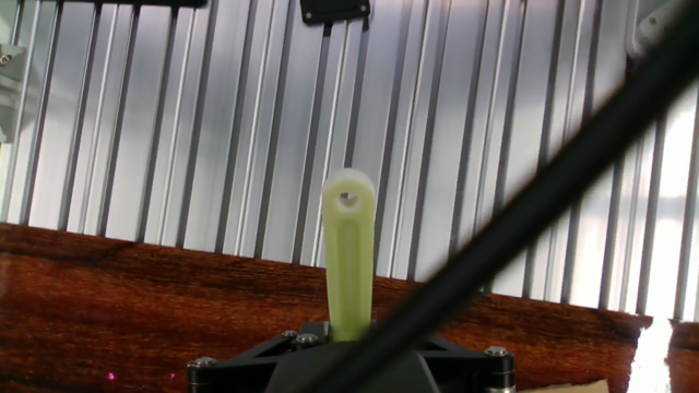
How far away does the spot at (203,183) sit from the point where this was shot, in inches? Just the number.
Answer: 19.9
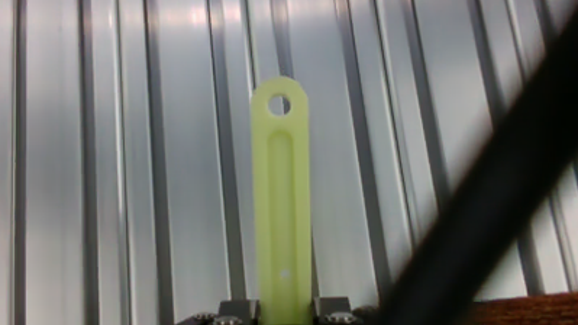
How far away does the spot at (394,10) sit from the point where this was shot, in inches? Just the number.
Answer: 15.9
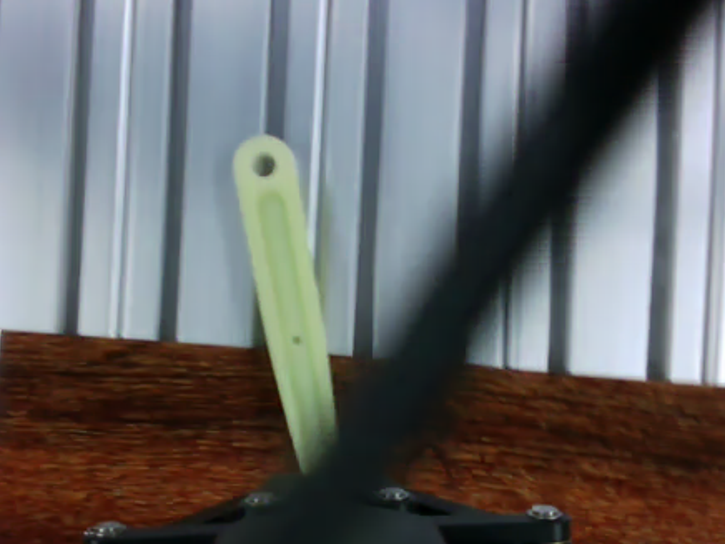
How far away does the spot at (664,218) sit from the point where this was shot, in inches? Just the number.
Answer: 12.2
